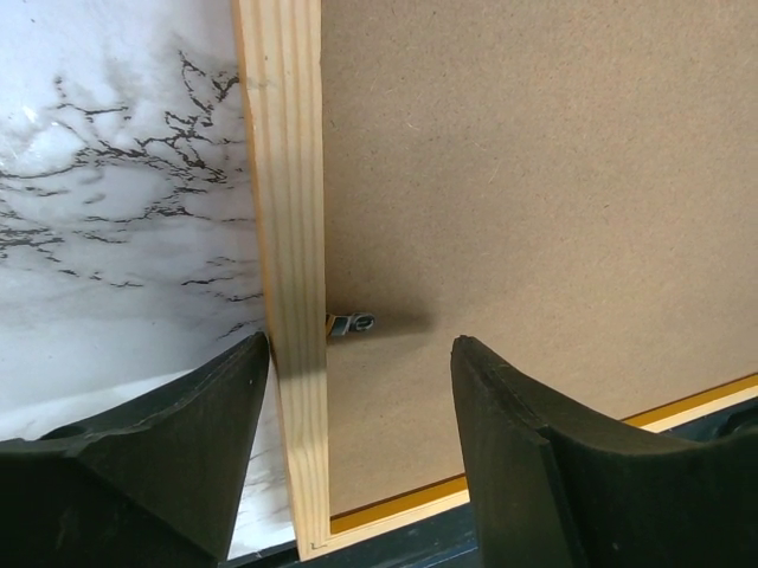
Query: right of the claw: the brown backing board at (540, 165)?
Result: Yes
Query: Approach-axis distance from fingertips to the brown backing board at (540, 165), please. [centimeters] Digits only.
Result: 4.1
